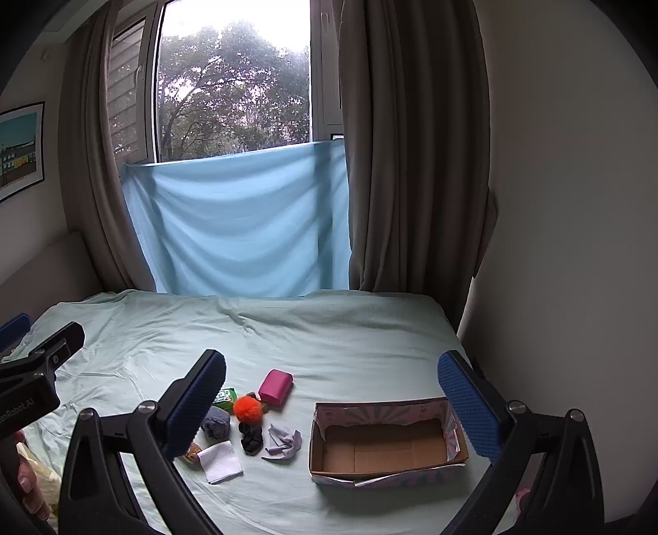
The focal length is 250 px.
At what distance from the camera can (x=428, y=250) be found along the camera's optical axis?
1.02m

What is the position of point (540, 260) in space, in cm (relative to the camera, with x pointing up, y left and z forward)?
(6.1, -62.0, 54.6)

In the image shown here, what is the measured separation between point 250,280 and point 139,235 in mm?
741

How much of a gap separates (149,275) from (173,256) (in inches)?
8.58

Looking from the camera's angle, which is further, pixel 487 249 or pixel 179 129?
pixel 179 129

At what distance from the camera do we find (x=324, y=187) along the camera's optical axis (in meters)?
1.06

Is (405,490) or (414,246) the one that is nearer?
(405,490)

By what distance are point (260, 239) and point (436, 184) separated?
0.83m

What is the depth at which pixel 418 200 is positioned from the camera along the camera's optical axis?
2.917ft

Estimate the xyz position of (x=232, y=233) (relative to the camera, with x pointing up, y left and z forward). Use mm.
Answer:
(235, 483, 1168)

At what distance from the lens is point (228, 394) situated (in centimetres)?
61.3

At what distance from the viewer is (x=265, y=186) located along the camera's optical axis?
1060mm

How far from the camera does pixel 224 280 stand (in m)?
1.29

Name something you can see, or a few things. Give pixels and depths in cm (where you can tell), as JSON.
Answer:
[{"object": "wall", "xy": [576, 206]}, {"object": "open empty cardboard box", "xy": [387, 447], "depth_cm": 49.0}]

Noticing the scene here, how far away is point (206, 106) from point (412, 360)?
1396mm

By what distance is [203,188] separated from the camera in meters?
1.06

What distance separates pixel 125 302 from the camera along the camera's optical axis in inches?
39.64

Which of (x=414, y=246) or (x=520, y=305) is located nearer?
(x=520, y=305)
